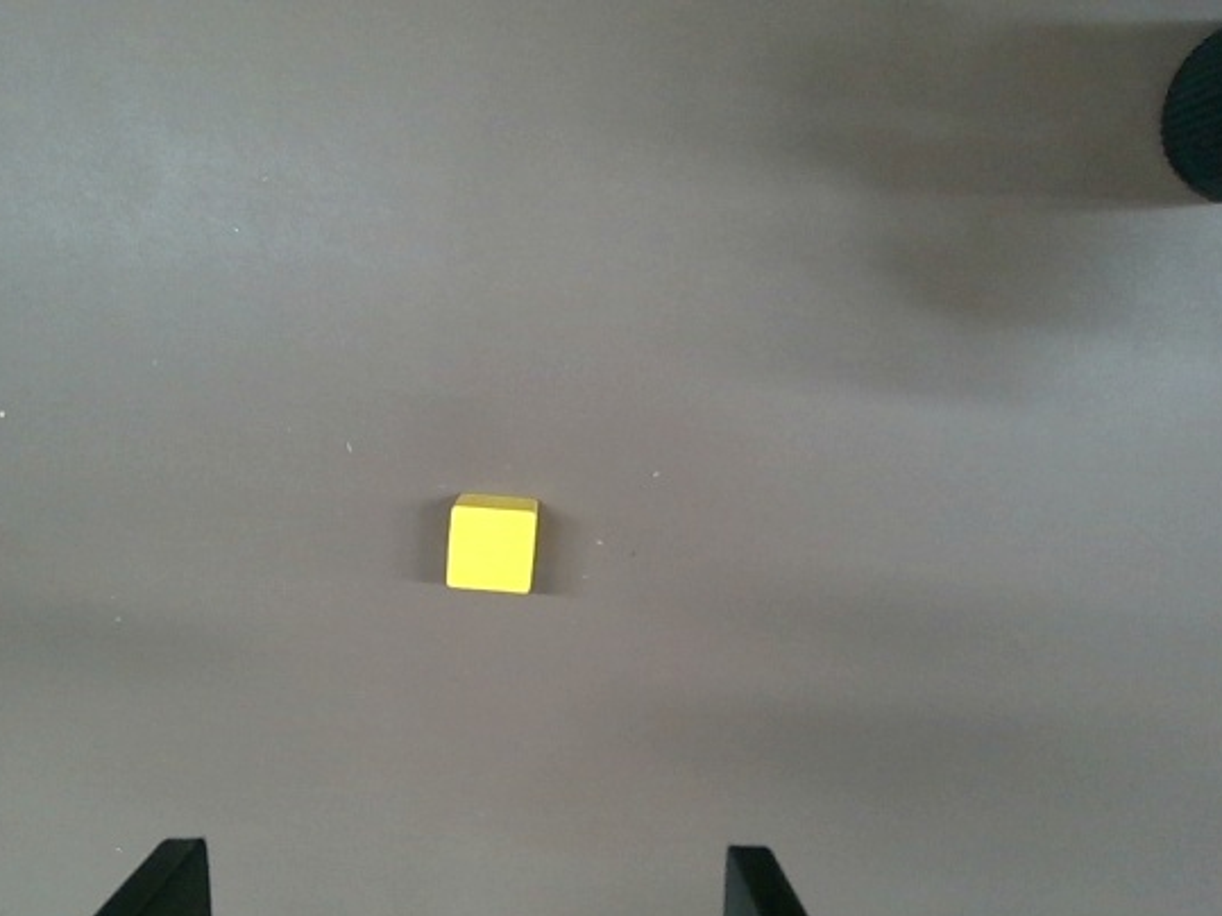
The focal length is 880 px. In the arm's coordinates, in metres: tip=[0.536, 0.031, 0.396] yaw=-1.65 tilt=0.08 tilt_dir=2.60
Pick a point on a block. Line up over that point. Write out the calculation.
Block: pixel (493, 545)
Going straight down, the gripper lands at: (530, 538)
Offset right in the image: about -0.022 m
Offset up in the image: about -0.004 m
Image right, in the arm's axes = (cos(yaw), sin(yaw)) = (cos(-1.65), sin(-1.65)) = (-0.079, -0.997)
Image up, in the arm's axes = (-sin(yaw), cos(yaw)) = (0.997, -0.079)
Move = offset right * image right + offset up * image up = -0.022 * (-0.079, -0.997) + (-0.004) * (0.997, -0.079) = (-0.002, 0.022) m
Goal = tip + move = (0.536, 0.031) + (-0.002, 0.022) = (0.534, 0.053) m
Distance to move = sqrt((-0.002)^2 + 0.022^2) = 0.022 m
Lined up before moving (within 0.02 m)? 0.022 >= 0.02, so no
